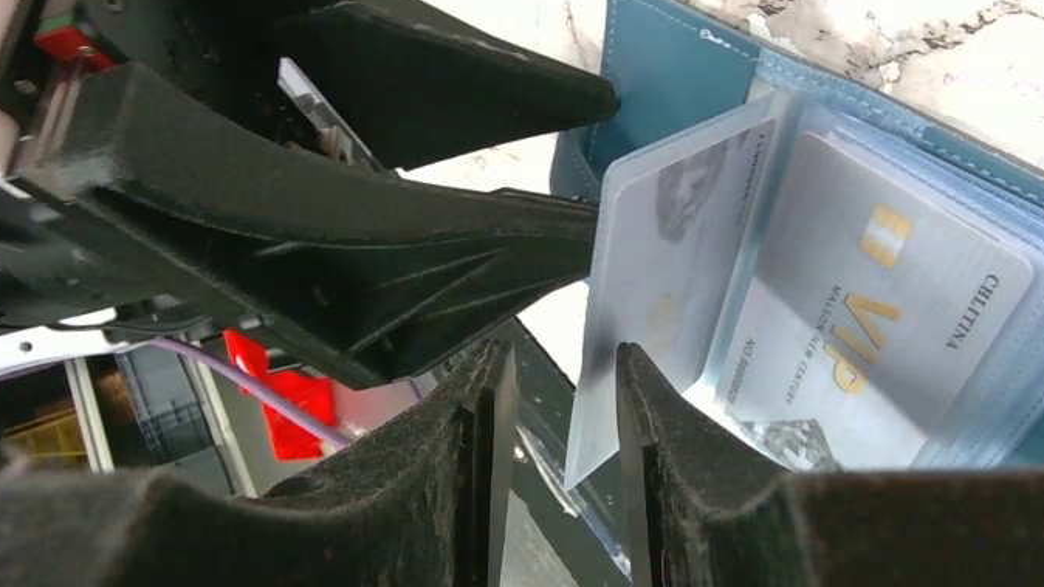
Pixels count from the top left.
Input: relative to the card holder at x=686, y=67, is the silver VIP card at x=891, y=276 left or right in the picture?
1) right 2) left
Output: 1
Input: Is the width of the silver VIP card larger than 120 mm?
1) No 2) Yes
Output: 1
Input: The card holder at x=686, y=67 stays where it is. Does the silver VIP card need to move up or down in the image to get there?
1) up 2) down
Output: 1
